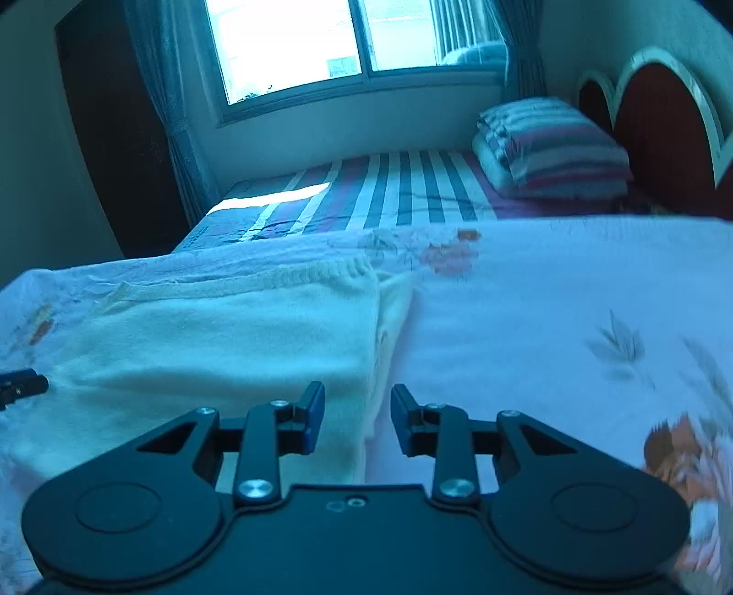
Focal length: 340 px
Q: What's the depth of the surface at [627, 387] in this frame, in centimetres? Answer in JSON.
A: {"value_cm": 17.6}
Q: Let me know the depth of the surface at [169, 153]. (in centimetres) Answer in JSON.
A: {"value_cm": 172.6}
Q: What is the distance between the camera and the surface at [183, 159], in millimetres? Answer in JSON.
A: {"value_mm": 1614}
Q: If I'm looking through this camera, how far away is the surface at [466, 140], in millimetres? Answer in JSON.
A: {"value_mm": 1593}
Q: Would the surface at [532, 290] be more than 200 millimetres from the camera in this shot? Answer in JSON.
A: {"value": true}
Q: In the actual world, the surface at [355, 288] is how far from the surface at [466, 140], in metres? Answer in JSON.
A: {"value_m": 1.663}
